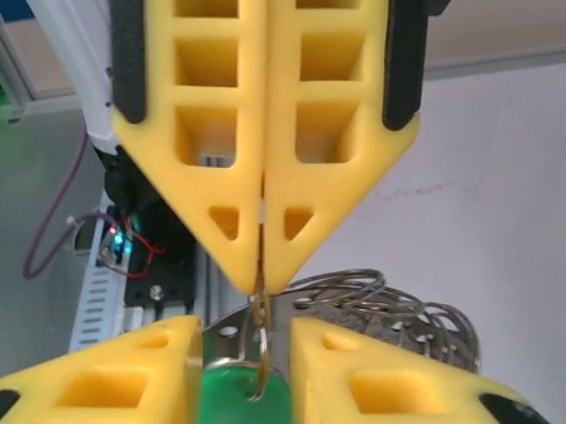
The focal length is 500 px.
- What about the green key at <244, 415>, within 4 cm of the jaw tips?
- yep
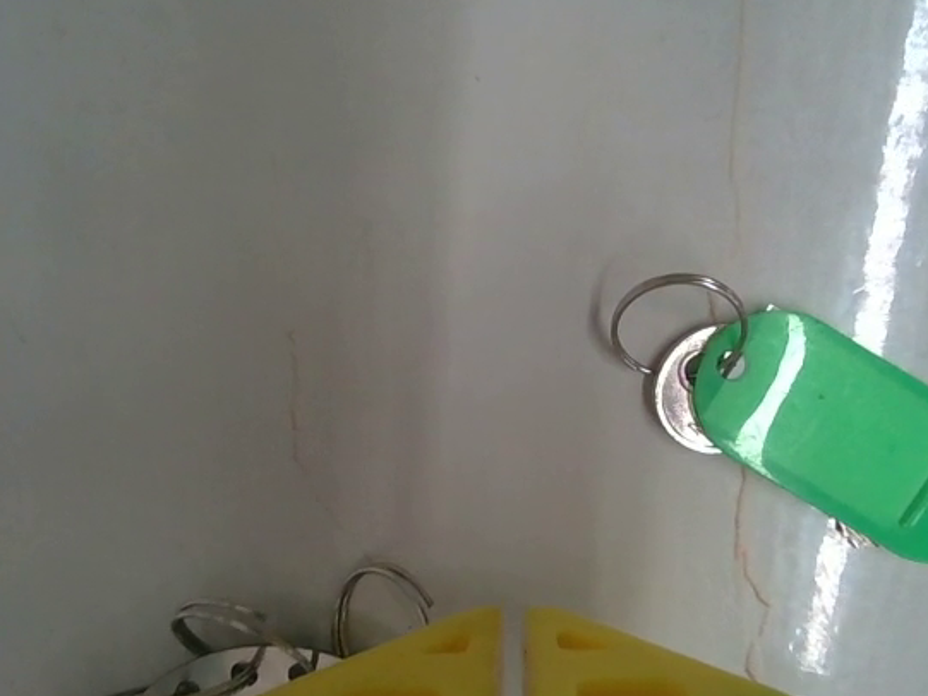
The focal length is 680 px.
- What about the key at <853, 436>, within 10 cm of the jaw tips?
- yep
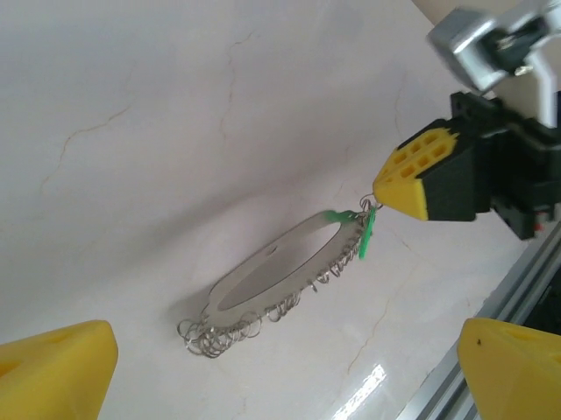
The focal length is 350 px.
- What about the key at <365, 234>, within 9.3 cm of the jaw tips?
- nope
